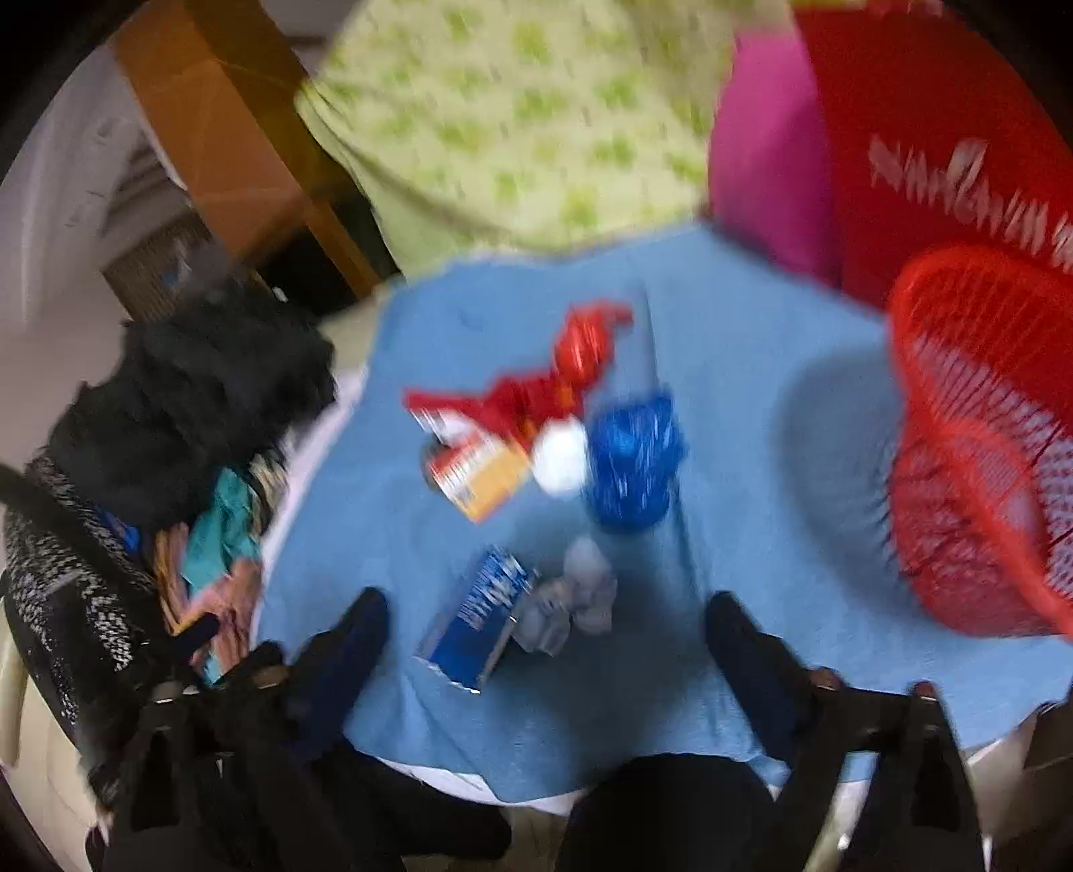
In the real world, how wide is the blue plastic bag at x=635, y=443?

About 5.9 cm across.

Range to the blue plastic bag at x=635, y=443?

Maybe 24.1 cm.

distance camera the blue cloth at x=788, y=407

27.3 cm from the camera.

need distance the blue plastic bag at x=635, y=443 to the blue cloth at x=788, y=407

Around 14.1 cm.

